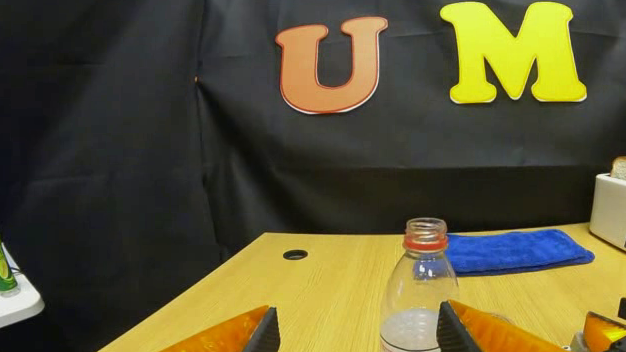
Query: Tell me the distance from the viewpoint to the surface at <534, 310>. Answer in a sentence.
Result: I'd estimate 12.5 inches.
Query: Given 50 inches, is the surface at <361, 7> nearer the camera than that?
Result: Yes
Query: Going by depth from the camera, is the surface at <500, 266> the nearer one relative to the surface at <389, 211>?
Result: Yes
Query: If I drew a straight line from the surface at <361, 7> to the surface at <500, 266>, how long would it be? Tell me briefly.
Result: 29.5 inches or so.
Query: Camera-to-surface at <298, 90> range? Tell me briefly.
Result: Close to 30.7 inches.
Query: How far away does the surface at <368, 55> sit from the point where this was shot? Tell me briefly.
Result: 28.0 inches.
Query: Tell me how far into the scene the surface at <554, 0> sits, measured from the camera. Answer in a sentence.
Result: Its depth is about 19.9 inches.
